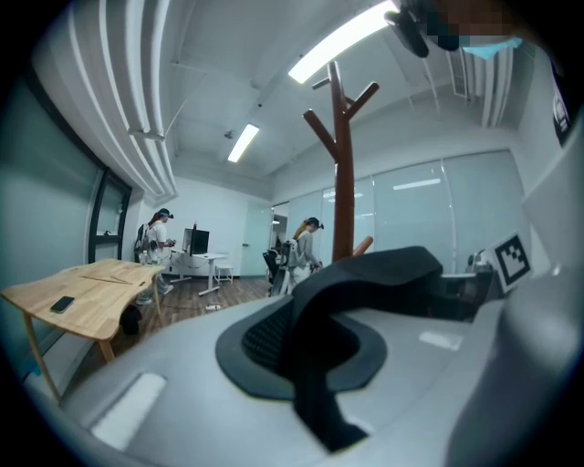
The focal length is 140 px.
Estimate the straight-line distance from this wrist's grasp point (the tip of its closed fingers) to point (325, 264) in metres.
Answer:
2.708

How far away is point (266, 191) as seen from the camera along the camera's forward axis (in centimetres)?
460.9

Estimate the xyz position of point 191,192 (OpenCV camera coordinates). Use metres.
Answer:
(-2.757, -1.019, 3.184)

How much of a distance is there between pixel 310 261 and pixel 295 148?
9.400 feet

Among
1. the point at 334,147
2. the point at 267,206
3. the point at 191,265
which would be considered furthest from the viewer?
the point at 267,206

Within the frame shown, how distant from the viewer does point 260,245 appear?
436.4 cm

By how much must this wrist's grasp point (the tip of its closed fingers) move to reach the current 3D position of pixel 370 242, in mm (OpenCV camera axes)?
(138, -31, 130)

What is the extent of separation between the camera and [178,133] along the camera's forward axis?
2.296 meters

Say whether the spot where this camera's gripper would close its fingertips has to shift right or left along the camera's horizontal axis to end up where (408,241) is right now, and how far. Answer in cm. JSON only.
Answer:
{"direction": "right", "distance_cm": 165.7}

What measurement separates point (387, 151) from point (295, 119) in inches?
72.68

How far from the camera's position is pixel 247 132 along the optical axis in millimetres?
1958

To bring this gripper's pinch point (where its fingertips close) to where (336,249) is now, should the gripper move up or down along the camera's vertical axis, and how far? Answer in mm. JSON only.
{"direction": "up", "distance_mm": 25}

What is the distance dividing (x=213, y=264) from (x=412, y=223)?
3668mm

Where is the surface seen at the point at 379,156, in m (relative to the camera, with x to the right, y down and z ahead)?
(1.590, -1.364, 2.115)

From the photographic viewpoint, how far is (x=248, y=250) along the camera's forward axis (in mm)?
4111

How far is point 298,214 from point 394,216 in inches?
87.77

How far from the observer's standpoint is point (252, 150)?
330.9 cm

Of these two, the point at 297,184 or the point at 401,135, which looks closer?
the point at 401,135

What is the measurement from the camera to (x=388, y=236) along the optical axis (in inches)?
73.96

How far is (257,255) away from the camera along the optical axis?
4278mm

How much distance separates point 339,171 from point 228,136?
2923 mm

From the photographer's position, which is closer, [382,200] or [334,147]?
[334,147]

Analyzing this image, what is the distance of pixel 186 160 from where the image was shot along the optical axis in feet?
10.074

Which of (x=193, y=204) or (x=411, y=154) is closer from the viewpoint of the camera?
(x=411, y=154)

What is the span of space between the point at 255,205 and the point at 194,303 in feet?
10.452

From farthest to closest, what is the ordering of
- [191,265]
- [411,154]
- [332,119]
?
1. [191,265]
2. [332,119]
3. [411,154]

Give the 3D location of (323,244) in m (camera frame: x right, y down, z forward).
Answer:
(0.634, 0.301, 2.784)
